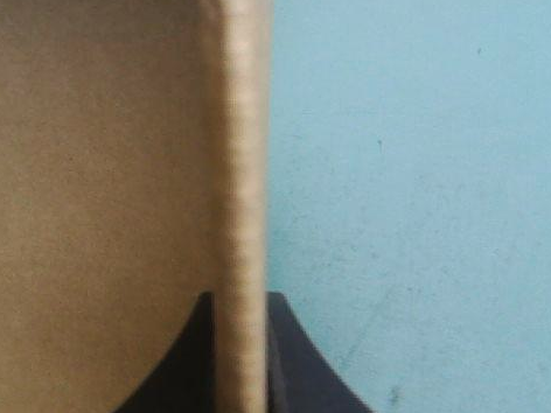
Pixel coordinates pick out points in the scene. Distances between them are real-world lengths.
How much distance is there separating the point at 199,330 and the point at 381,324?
253 mm

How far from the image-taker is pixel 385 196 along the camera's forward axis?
0.35 meters

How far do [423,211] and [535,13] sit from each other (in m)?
0.15

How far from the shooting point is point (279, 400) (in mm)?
81

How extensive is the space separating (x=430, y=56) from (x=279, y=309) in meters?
0.30

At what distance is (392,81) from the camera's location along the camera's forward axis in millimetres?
368

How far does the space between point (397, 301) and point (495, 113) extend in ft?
0.44

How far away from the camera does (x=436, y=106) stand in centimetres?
36.6

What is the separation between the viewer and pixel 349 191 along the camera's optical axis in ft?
1.16

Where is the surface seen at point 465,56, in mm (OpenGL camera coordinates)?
(120, 96, -374)

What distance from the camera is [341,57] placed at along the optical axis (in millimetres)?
371

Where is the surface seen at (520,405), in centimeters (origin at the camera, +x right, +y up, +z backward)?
(13.3, -10.8, -33.3)

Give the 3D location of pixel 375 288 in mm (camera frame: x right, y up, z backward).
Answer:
(57, -47, -342)

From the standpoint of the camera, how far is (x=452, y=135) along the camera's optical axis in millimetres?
363

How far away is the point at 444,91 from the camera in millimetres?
369

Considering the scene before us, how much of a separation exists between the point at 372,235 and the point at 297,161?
0.06 meters

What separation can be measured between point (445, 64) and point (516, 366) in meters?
0.18

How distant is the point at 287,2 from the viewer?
1.238ft
